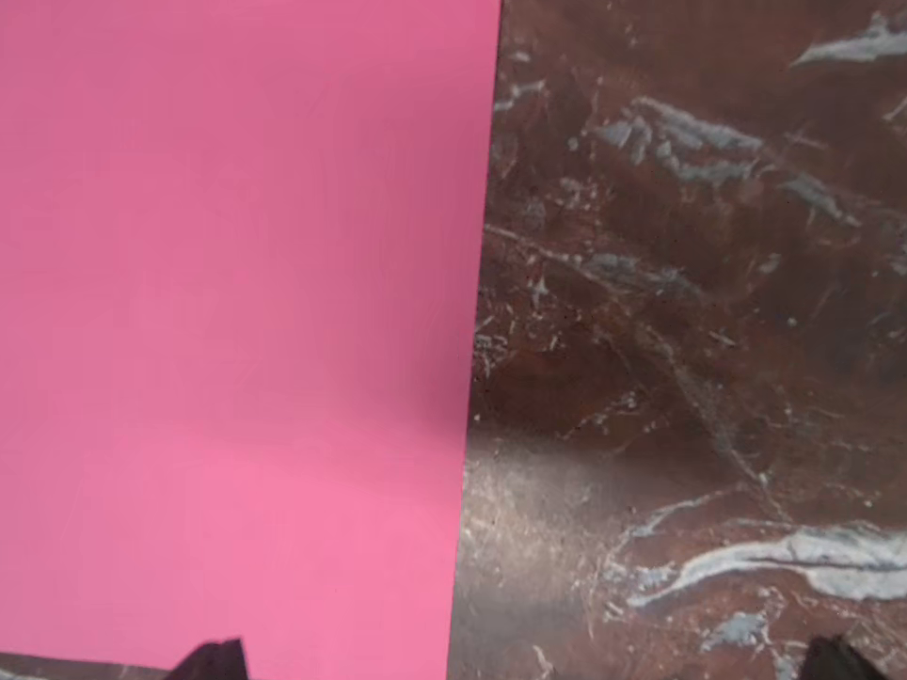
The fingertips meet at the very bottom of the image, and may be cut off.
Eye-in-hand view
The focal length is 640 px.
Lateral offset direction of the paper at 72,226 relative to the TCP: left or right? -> left
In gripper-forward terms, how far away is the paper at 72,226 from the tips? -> around 7.5 cm
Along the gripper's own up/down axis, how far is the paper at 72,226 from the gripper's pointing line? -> up by 3.9 cm
